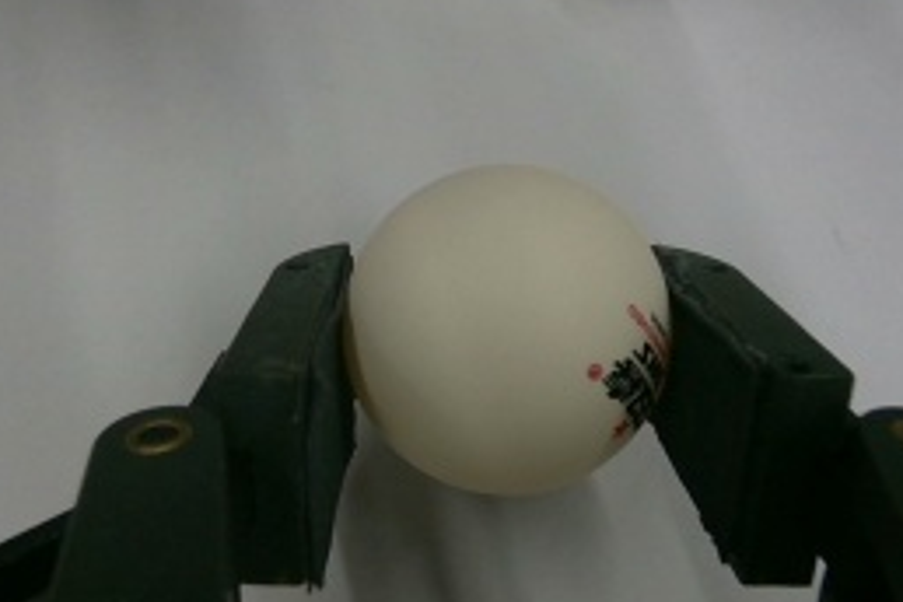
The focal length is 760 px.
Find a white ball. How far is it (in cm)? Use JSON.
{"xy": [505, 351], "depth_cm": 6.7}
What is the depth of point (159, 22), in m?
0.146
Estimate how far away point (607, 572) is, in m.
0.114
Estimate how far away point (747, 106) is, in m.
0.152
